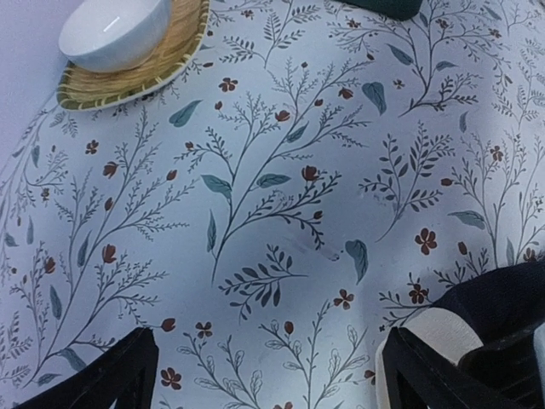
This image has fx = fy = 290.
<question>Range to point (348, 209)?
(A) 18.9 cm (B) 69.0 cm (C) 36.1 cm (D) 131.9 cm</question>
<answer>A</answer>
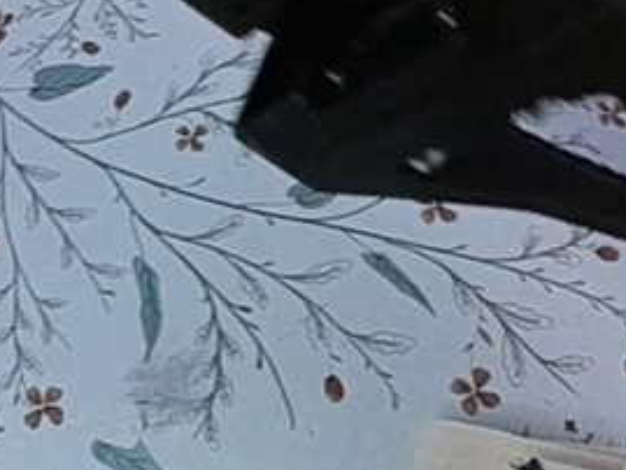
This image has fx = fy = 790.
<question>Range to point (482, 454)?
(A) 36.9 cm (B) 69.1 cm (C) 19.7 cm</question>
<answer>C</answer>
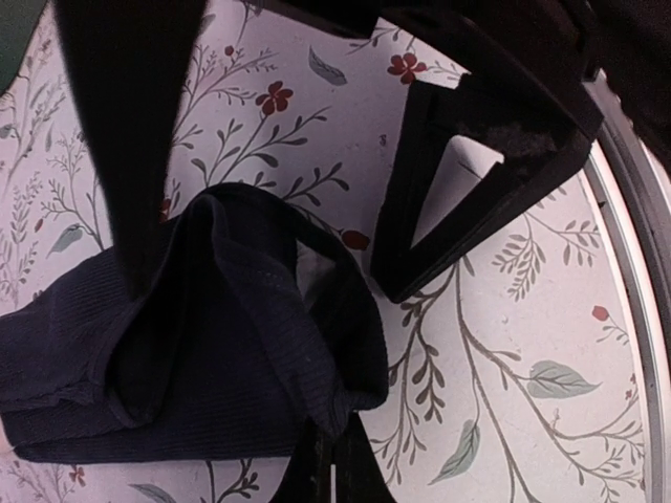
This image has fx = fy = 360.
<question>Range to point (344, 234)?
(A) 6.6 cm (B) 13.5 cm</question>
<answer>B</answer>
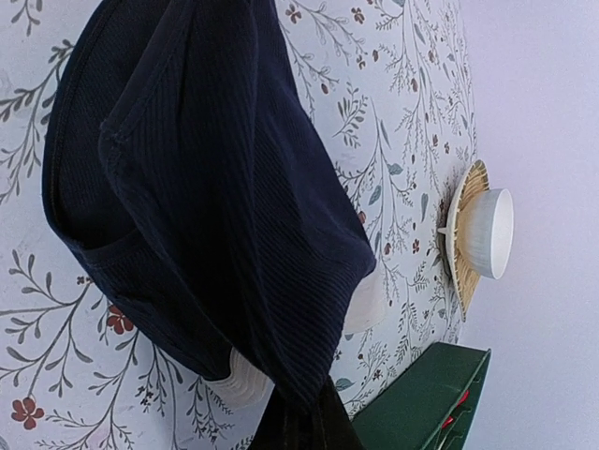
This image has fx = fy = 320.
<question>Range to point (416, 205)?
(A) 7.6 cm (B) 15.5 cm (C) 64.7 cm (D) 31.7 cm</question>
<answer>D</answer>
